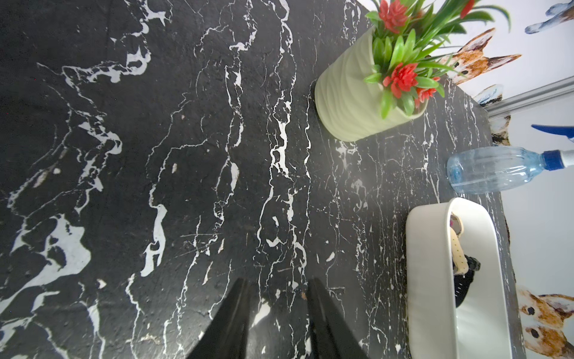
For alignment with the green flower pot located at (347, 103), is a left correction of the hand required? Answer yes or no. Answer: no
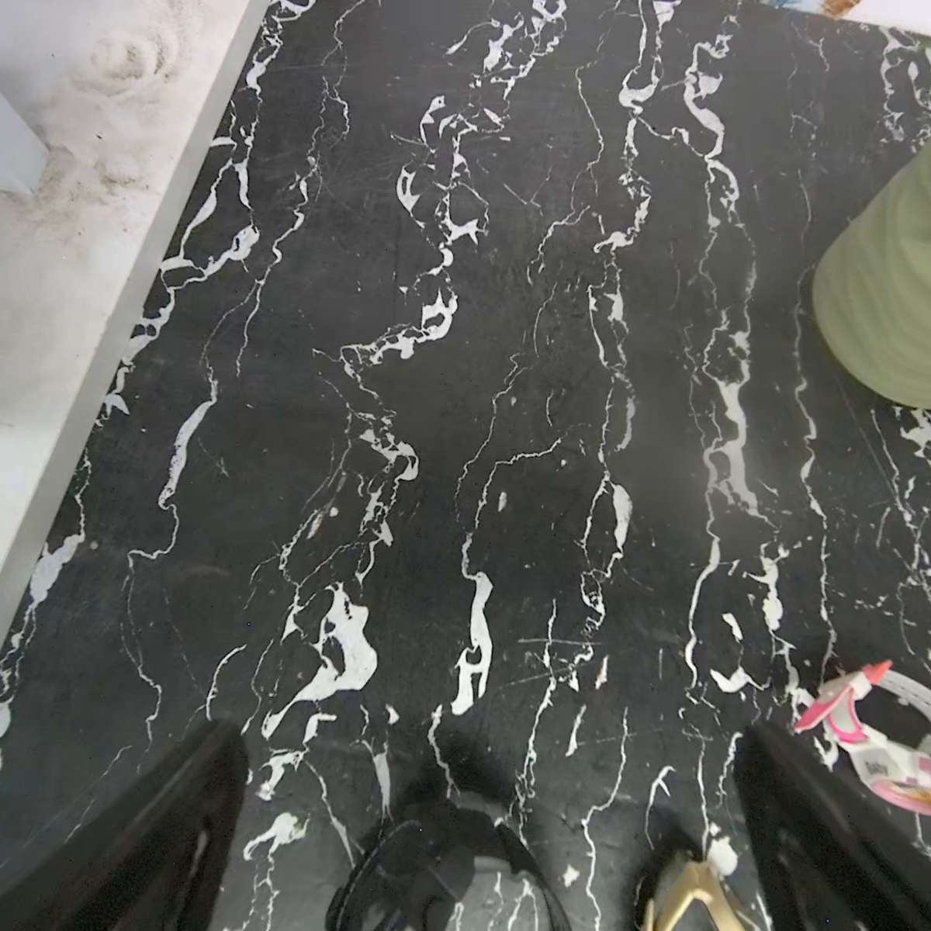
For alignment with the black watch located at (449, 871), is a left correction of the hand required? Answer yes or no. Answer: yes
